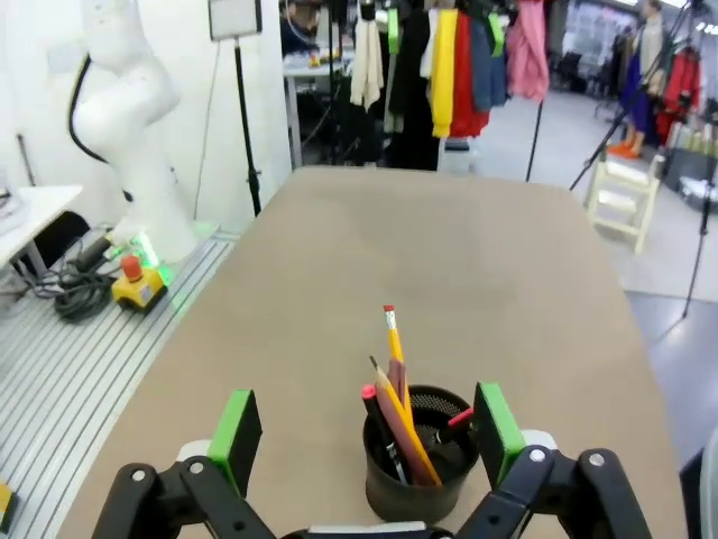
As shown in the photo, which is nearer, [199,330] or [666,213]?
[199,330]

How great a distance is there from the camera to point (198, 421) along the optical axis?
14.97 inches

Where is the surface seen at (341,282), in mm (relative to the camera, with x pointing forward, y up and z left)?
(549, -1, 23)

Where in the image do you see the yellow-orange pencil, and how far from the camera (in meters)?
[399, 413], 0.266 meters

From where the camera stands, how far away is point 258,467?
343mm

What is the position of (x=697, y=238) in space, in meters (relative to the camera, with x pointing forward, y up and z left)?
(2.372, 0.335, -2.633)

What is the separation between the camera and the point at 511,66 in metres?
1.645

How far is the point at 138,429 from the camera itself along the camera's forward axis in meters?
0.368

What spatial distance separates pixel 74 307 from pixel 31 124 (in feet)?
5.715

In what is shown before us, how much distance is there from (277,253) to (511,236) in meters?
0.373

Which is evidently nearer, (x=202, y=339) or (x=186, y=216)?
(x=202, y=339)

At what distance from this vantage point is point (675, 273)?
205.1 cm

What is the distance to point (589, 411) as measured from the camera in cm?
36.9

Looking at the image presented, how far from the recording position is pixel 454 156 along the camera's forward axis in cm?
304.7

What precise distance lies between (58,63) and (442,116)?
74.93 inches

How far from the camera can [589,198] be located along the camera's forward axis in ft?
7.587

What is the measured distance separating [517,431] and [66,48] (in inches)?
91.15

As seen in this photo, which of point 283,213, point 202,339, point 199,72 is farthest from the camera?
point 199,72
